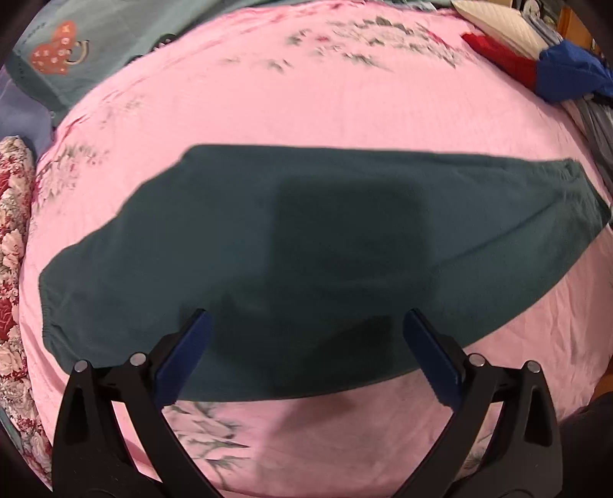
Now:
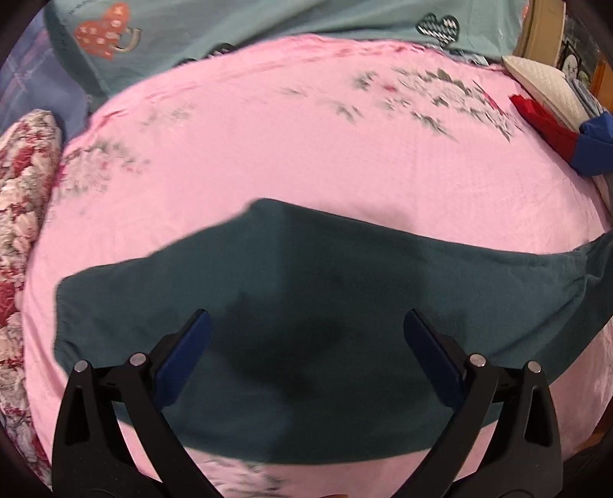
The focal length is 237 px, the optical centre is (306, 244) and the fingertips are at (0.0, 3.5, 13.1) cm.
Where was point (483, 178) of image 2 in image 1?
[422, 98]
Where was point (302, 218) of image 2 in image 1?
[228, 153]
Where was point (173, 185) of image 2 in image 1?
[128, 162]
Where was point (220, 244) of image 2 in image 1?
[161, 193]
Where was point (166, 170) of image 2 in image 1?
[123, 154]
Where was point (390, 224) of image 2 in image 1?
[316, 145]
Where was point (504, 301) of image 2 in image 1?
[459, 202]
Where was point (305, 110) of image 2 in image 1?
[240, 74]
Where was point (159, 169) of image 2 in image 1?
[117, 154]
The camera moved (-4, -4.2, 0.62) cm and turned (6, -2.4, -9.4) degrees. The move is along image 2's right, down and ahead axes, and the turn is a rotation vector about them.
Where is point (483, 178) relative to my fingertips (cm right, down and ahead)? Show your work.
In image 1: (422, 98)
Lens distortion: too large to triangulate
Depth by eye ≈ 20.1 cm
Right of the camera ≈ 19.7 cm
Down from the camera ≈ -7.3 cm
Offset = (right, down, depth) − fingertips = (19.7, -7.3, 20.1) − (0.0, 3.5, 13.1) = (19.7, -10.8, 7.0) cm
Would the fingertips close on that exact spot? no
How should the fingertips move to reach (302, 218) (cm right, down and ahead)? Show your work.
In image 1: (228, 153)
Lens distortion: too large to triangulate
Depth by eye ≈ 17.2 cm
Right of the camera = (x − centre x) × depth ÷ focal length = (302 − 306) × 17.2 ÷ 237 = -0.3 cm
Down from the camera = (y − centre y) × depth ÷ focal length = (218 − 244) × 17.2 ÷ 237 = -1.9 cm
Offset = (right, down, depth) − fingertips = (-0.3, -1.9, 17.2) − (0.0, 3.5, 13.1) = (-0.3, -5.4, 4.1) cm
Would the fingertips close on that exact spot? no
